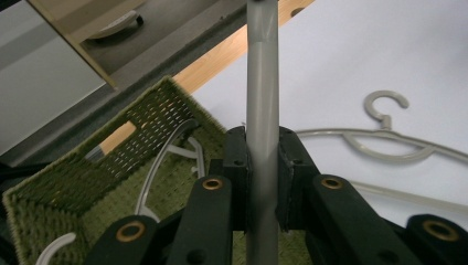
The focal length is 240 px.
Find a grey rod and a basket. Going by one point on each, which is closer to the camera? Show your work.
Grey rod: pixel (262, 30), depth: about 9.5 cm
Basket: pixel (82, 193), depth: about 37.0 cm
Comparison: 9.5 < 37.0
Answer: grey rod
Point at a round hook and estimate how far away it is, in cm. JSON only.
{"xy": [384, 118], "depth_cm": 36.7}
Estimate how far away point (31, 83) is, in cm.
115.7
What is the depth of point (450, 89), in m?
0.378
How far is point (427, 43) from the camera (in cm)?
43.2
